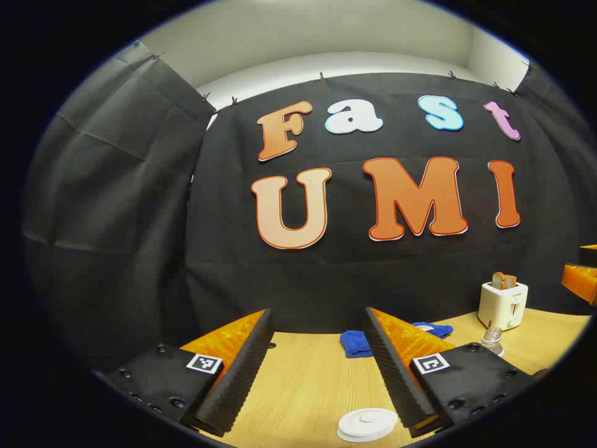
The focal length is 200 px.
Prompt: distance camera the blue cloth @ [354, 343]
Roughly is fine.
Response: It's about 51cm away.

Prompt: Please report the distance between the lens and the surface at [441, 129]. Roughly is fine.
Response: 59cm.

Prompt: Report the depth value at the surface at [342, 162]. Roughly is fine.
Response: Around 73cm.

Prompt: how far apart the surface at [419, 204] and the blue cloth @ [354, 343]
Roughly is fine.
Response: Around 58cm, point to point.

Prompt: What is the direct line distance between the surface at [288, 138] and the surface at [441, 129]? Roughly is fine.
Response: About 68cm.

